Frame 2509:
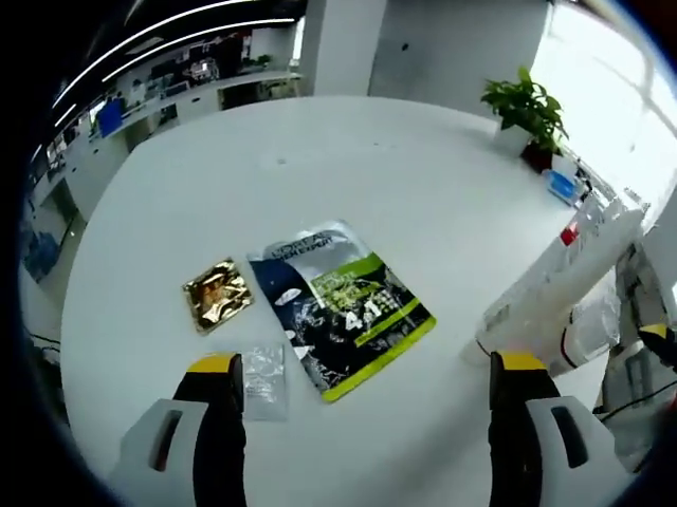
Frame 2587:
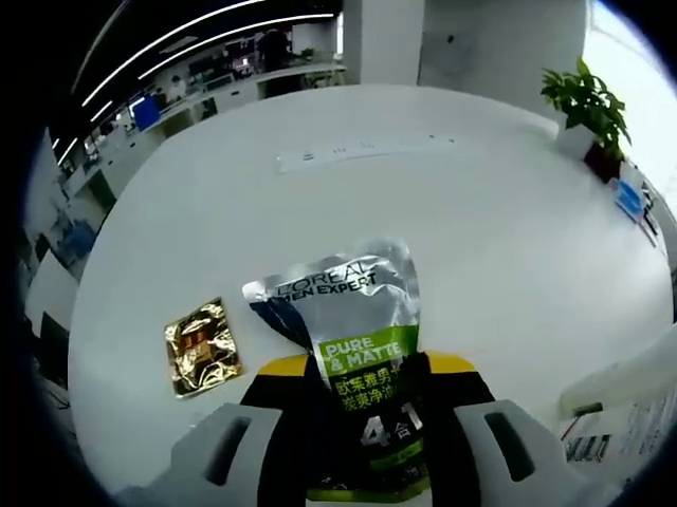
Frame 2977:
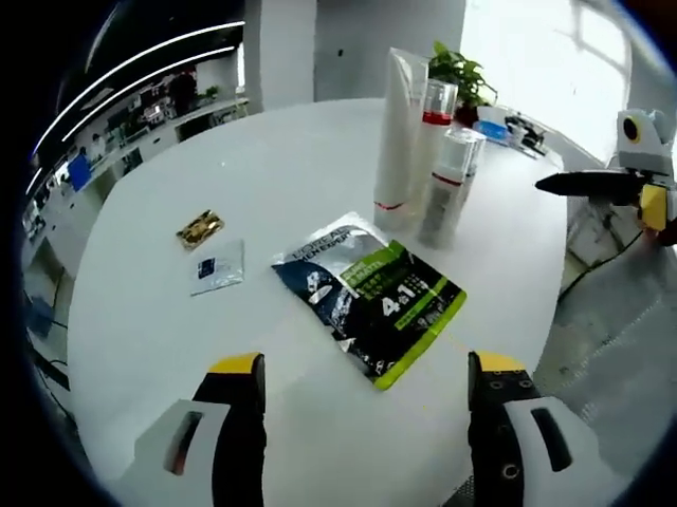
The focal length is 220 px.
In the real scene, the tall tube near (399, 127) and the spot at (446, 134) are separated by 40 millimeters, point to point.
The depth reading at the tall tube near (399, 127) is 160 millimeters.
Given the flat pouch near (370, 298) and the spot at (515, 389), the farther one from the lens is the flat pouch near (370, 298).
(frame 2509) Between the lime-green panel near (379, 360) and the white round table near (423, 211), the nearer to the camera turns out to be the lime-green panel.
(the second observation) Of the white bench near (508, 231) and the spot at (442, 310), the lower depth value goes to the spot at (442, 310).
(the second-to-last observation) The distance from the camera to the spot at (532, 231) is 189 millimeters.
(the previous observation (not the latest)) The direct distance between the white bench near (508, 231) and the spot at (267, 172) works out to 281 millimeters.
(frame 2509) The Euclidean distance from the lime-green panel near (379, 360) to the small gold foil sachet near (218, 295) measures 156 millimeters.
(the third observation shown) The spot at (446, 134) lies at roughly 155 millimeters from the camera.
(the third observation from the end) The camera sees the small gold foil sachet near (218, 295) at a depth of 178 millimeters.
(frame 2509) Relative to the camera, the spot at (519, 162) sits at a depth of 627 millimeters.
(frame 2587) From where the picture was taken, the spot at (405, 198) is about 210 millimeters away.
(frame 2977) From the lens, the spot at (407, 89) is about 137 millimeters away.
